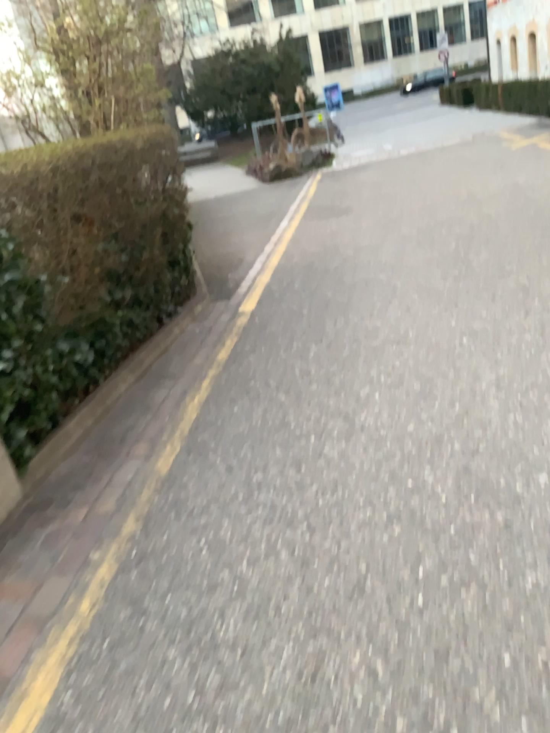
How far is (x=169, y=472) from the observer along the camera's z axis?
9.50 feet

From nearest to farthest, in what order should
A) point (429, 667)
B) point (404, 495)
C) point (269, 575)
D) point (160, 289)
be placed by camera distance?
point (429, 667) < point (269, 575) < point (404, 495) < point (160, 289)

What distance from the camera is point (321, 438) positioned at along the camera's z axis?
2.88 m

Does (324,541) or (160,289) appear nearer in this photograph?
(324,541)

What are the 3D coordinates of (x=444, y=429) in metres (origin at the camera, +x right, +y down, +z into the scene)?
(0.75, 0.31, 2.69)

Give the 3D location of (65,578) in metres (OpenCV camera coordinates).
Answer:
(-0.78, 0.83, 2.32)

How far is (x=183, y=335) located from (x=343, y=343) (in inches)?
54.4

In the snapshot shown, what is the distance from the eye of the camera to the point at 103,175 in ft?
12.3

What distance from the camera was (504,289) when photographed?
4.21 m

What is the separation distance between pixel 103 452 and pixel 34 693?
4.90 feet

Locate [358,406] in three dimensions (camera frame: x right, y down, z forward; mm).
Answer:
(423, 241, 3086)

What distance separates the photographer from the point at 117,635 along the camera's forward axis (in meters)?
1.98

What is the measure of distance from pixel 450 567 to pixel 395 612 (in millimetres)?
249

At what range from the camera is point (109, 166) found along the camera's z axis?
12.5 ft

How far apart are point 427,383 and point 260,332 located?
166 cm

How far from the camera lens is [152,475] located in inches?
114

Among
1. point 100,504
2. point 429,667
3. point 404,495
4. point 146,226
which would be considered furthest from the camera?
point 146,226

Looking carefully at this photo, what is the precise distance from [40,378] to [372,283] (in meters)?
2.84

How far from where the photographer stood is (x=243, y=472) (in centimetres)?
274

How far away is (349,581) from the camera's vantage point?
6.45ft

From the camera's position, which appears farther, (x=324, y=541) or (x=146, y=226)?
(x=146, y=226)

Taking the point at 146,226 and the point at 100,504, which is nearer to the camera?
the point at 100,504

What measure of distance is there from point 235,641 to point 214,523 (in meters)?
0.63
